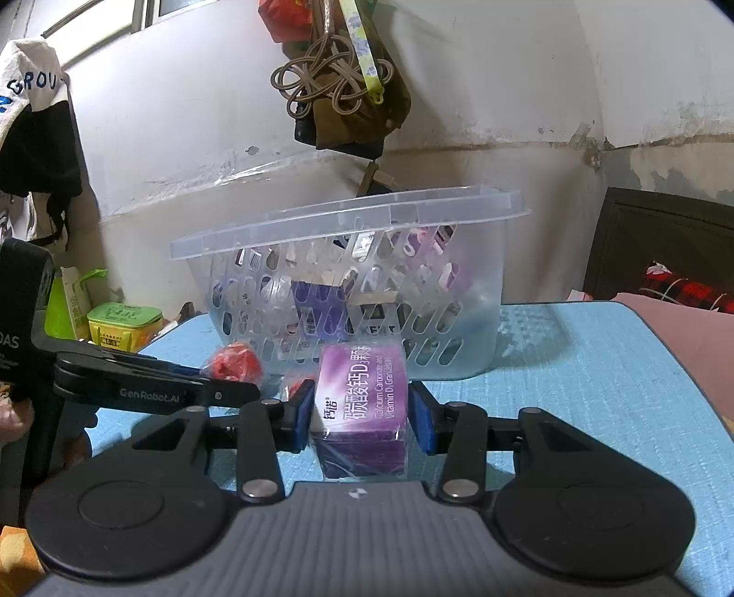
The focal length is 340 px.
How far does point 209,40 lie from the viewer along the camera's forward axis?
0.764m

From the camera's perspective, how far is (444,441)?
92 mm

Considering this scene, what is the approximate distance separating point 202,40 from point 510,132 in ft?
3.408

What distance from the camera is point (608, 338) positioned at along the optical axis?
0.794 feet

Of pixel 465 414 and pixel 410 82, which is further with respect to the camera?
pixel 410 82

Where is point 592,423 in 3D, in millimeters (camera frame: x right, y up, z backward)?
(137, -70, -161)

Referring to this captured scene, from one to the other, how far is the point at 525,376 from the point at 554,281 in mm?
1019

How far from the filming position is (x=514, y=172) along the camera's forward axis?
0.943 meters

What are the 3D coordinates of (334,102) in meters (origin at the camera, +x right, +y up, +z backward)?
(-0.062, 0.448, -0.656)

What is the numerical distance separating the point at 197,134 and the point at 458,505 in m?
1.124

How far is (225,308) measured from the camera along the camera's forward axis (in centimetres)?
27.0

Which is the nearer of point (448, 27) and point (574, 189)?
point (448, 27)

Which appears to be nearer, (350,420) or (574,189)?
(350,420)

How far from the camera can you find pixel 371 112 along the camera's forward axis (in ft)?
2.215

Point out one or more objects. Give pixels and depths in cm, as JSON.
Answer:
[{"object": "purple box", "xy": [363, 391], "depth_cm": 12.8}]

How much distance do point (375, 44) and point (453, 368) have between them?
753 mm

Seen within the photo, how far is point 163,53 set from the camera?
759 millimetres

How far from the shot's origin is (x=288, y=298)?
248mm
